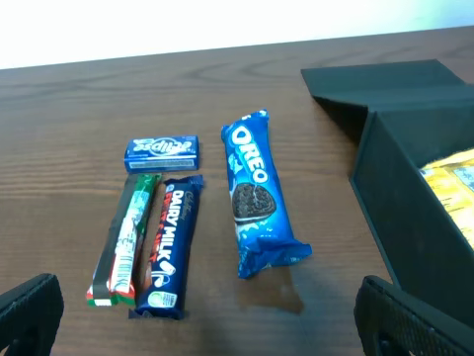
Question: In this shot, which object is farther from the gripper's fingertips, the yellow packet at (472, 179) or the dark blue wrapper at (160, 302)?
Answer: the yellow packet

Question: Do the jaws appear to the left of the Oreo packet at (270, 248)? Return a boolean.
Answer: true

Question: If the Oreo packet at (270, 248) is your reference, is the dark blue wrapper up or down in this image?
Answer: down

